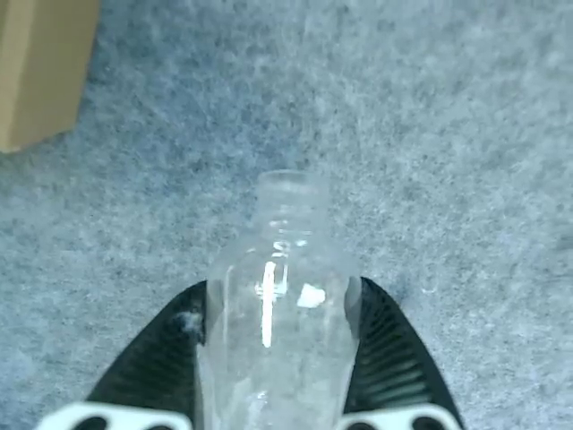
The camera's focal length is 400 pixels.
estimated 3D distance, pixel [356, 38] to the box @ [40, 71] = 9.3 cm
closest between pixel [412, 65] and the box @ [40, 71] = the box @ [40, 71]
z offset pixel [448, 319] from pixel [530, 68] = 3.4 cm
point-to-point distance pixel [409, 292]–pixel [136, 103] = 12.7 cm
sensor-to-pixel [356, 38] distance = 13.4 cm
